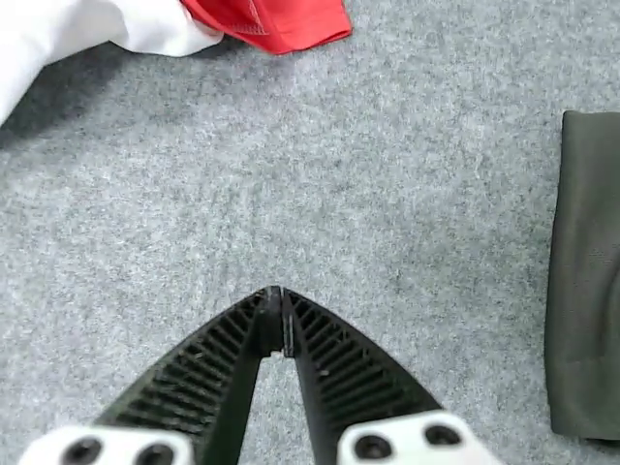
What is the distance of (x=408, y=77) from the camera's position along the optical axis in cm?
24.0

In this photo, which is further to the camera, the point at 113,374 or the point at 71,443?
the point at 113,374

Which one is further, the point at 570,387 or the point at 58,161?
the point at 58,161

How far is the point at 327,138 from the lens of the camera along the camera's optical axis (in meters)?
0.241

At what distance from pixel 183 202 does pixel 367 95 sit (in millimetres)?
117

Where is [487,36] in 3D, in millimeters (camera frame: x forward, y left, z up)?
(238, -102, 103)

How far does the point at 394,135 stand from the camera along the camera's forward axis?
23.7 cm

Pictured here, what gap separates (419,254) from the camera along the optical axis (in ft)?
0.746

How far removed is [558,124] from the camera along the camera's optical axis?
0.748 ft

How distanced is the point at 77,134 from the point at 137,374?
0.140m

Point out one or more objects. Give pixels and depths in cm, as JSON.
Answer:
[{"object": "olive shirt", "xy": [586, 292], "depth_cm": 21.7}]

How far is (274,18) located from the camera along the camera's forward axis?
241 mm

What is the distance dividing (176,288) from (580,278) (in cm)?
20.6

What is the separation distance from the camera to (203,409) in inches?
3.32

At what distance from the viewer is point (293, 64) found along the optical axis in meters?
0.247

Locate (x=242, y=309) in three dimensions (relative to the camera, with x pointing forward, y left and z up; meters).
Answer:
(0.122, 0.015, -0.023)

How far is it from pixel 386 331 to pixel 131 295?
13.7cm
